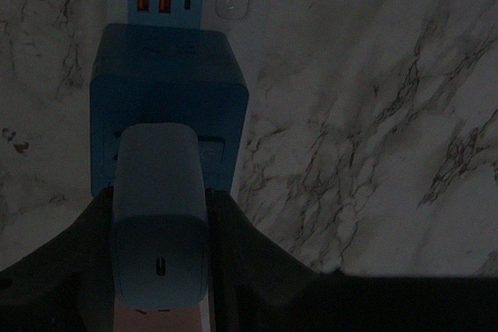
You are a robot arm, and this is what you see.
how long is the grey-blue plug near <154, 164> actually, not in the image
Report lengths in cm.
5.9 centimeters
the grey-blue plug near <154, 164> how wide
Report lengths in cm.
2.5 centimeters
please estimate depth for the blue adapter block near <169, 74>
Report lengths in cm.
16.1 centimeters
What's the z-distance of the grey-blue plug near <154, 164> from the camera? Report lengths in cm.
13.3 centimeters
